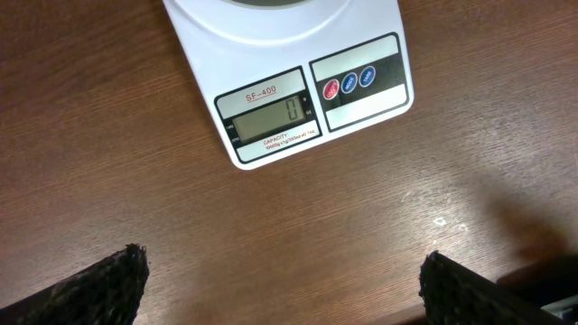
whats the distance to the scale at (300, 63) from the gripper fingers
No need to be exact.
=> 16 cm from the fingertips.
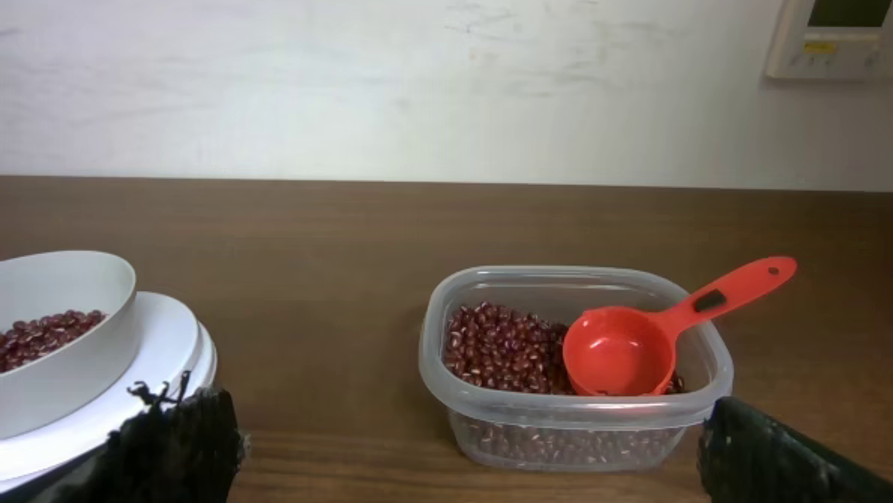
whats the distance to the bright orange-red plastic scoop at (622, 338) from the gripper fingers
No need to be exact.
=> 21 cm from the fingertips.
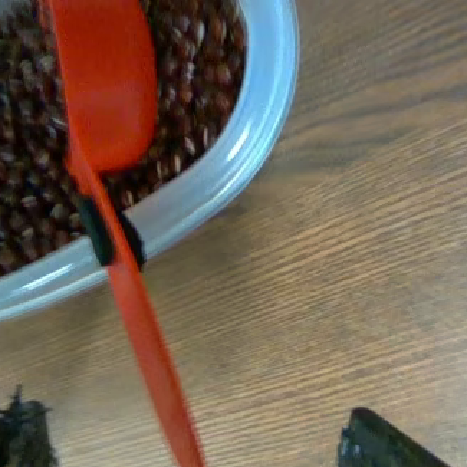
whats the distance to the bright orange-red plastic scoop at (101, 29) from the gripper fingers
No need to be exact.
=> 11 cm from the fingertips.
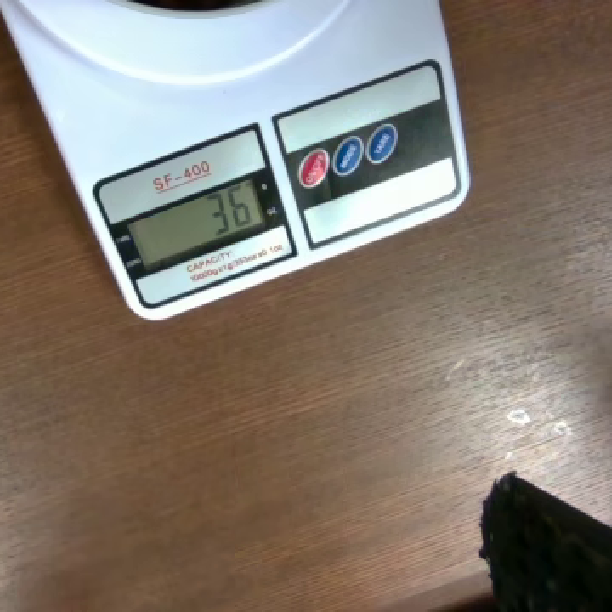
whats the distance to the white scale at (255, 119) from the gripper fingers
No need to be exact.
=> 16 cm from the fingertips.
